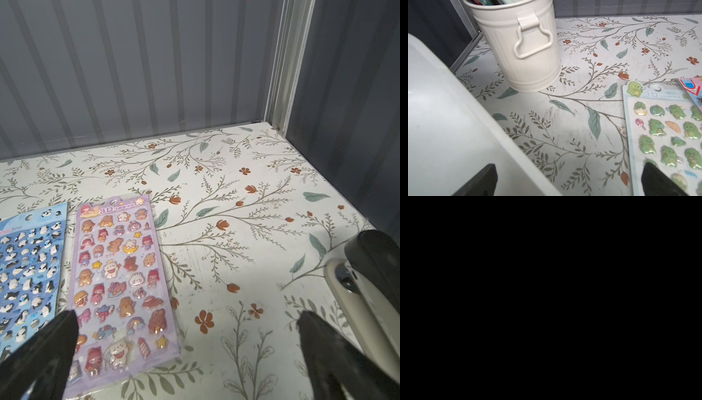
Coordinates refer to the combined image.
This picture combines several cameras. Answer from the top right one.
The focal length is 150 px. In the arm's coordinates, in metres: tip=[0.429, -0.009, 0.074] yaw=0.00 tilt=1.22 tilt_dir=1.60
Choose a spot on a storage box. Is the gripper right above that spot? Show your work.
Storage box: at (414, 115)
Where the gripper would land: (573, 190)
Error right in the picture ~ -0.133 m
Error up in the picture ~ 0.042 m
Picture right, in the arm's axes = (cos(yaw), sin(yaw)) = (cos(0.00), sin(0.00)) = (1.000, 0.000)
Picture up, in the arm's axes = (-sin(yaw), cos(yaw)) = (0.000, 1.000)
Move = error right * picture right + error up * picture up = -0.133 * (1.000, 0.000) + 0.042 * (0.000, 1.000) = (-0.133, 0.042) m
New position = tip + move = (0.429, -0.009) + (-0.133, 0.042) = (0.296, 0.033) m
Distance to move = sqrt((-0.133)**2 + 0.042**2) = 0.139 m
Lined up (within 0.02 m)? 0.139 >= 0.02, so no
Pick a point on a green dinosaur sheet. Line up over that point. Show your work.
Green dinosaur sheet: at (677, 138)
Where the gripper would land: (573, 190)
Error right in the picture ~ 0.114 m
Error up in the picture ~ 0.044 m
Picture right, in the arm's axes = (cos(yaw), sin(yaw)) = (cos(0.00), sin(0.00)) = (1.000, 0.000)
Picture up, in the arm's axes = (-sin(yaw), cos(yaw)) = (0.000, 1.000)
Move = error right * picture right + error up * picture up = 0.114 * (1.000, 0.000) + 0.044 * (0.000, 1.000) = (0.114, 0.044) m
New position = tip + move = (0.429, -0.009) + (0.114, 0.044) = (0.543, 0.035) m
Distance to move = sqrt(0.114**2 + 0.044**2) = 0.122 m
Lined up to begin with (within 0.02 m)? 0.122 >= 0.02, so no
